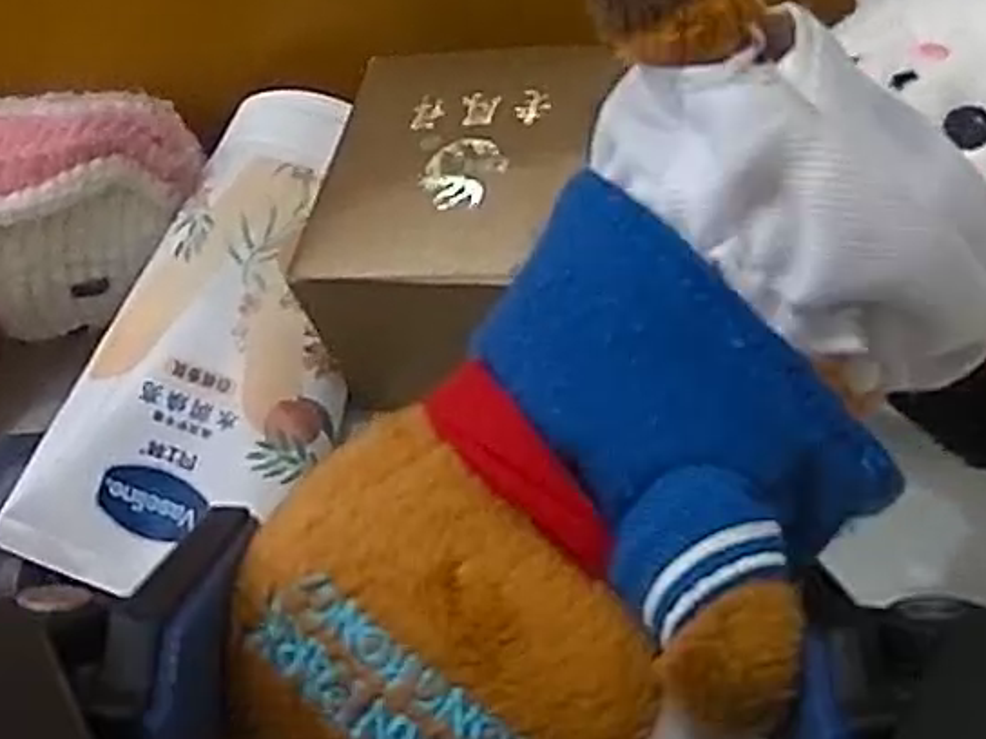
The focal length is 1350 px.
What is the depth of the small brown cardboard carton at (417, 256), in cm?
23.7
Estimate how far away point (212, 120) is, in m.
0.272
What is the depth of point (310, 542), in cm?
11.0
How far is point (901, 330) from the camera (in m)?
0.110
